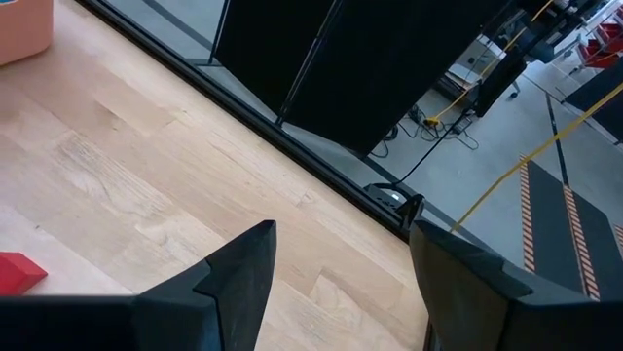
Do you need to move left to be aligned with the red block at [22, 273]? yes
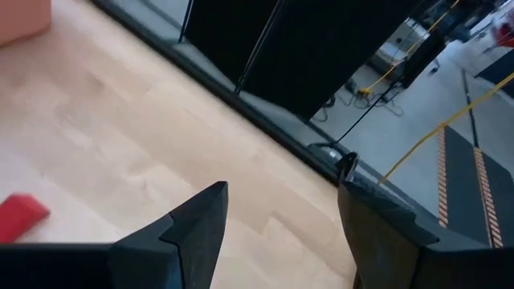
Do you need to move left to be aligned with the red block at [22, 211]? yes
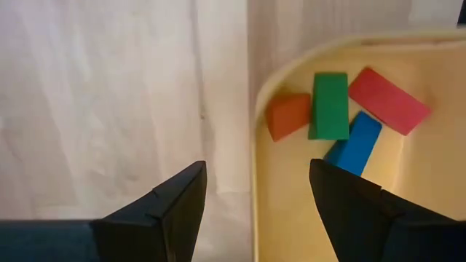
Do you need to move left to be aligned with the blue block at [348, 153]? no
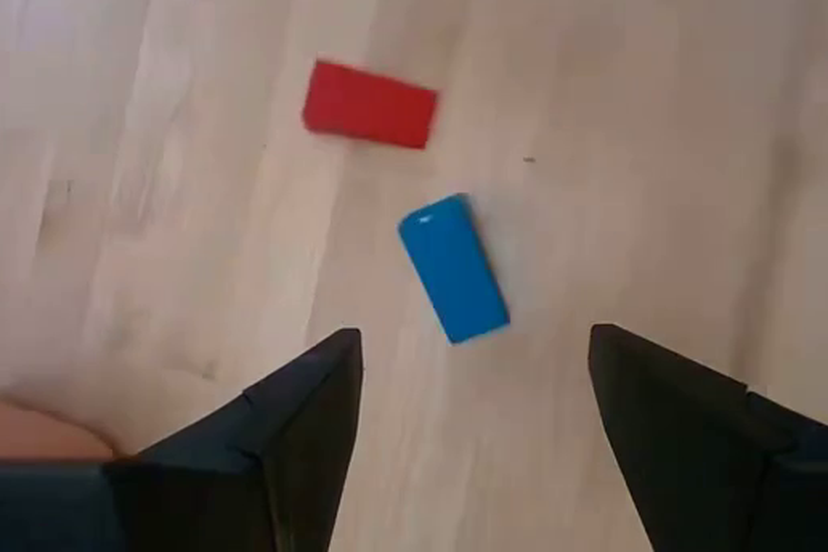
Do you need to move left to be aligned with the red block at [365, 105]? yes
